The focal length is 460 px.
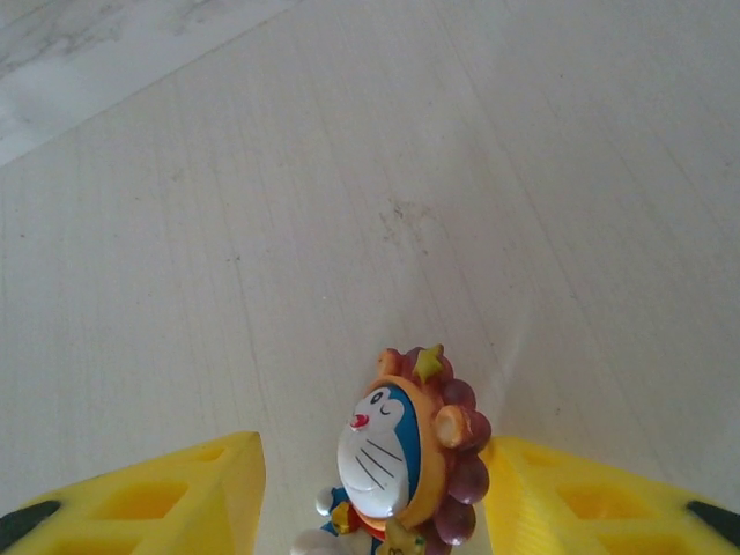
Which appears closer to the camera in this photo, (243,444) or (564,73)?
(243,444)

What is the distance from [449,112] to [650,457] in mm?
92

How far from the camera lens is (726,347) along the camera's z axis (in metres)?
0.09

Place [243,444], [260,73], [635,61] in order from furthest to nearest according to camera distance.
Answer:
[260,73], [635,61], [243,444]

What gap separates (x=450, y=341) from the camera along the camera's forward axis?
105 mm

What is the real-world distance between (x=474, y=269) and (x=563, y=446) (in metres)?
0.04

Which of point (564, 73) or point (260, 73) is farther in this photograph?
point (260, 73)

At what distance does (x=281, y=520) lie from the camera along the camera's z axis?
0.11 m

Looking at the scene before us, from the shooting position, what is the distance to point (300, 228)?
12.6 centimetres

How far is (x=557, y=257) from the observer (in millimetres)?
103

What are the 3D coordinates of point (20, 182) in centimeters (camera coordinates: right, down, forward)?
(-13.1, -3.7, 16.9)

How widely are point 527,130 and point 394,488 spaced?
0.291 feet

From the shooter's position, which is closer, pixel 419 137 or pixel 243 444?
pixel 243 444

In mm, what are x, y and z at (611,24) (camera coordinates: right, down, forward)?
(61, -65, 114)

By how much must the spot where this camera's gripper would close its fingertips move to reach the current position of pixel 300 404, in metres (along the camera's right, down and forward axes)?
(-0.018, -0.006, 0.019)

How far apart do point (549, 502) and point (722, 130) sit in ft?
0.30

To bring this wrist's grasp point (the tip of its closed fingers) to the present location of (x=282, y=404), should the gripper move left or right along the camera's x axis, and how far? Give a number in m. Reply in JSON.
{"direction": "left", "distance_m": 0.022}

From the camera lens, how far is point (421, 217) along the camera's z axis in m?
0.12

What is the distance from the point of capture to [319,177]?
0.421 ft

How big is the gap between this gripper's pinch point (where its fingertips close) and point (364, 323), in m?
0.03

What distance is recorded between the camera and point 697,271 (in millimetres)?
94

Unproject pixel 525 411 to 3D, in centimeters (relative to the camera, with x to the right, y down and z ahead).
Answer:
(3.3, 2.8, 9.7)

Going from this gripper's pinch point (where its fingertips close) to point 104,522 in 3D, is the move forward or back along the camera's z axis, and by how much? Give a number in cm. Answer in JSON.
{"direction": "back", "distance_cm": 3.4}

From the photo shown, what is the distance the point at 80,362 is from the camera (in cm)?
13.8

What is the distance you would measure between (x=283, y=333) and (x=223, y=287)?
0.02 meters

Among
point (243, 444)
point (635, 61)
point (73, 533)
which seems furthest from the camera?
point (635, 61)
